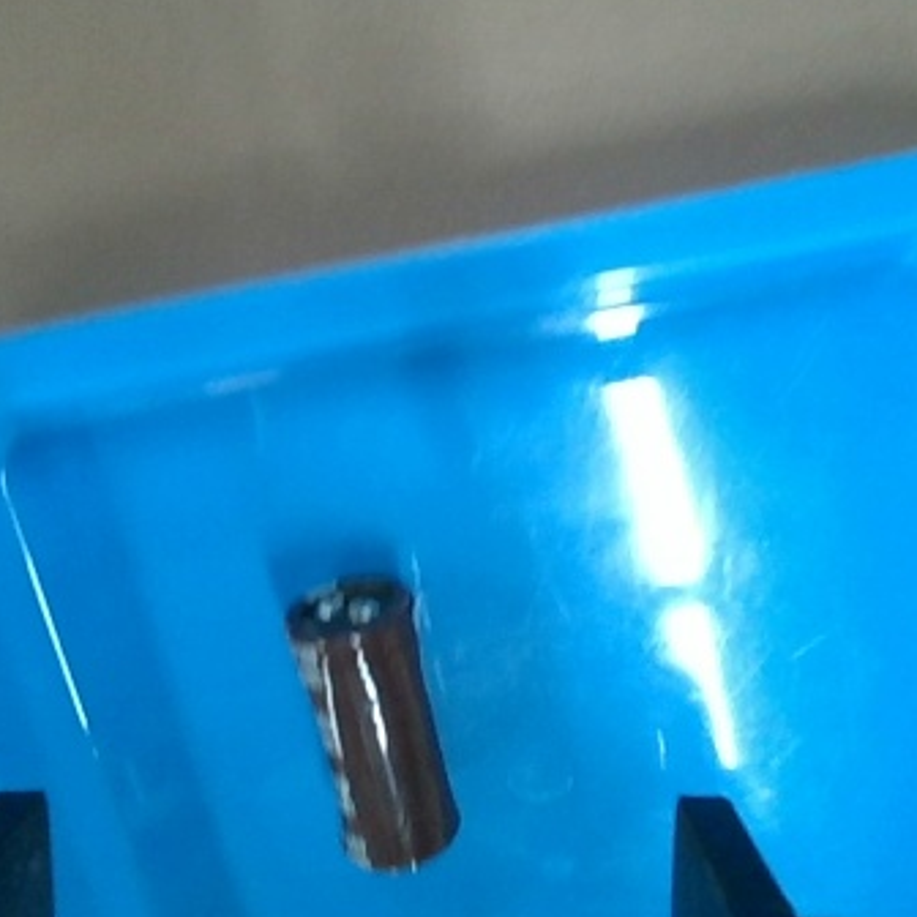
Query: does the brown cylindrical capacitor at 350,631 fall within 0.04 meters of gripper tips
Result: nope
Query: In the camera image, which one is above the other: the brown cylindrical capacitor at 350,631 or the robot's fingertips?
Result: the brown cylindrical capacitor at 350,631
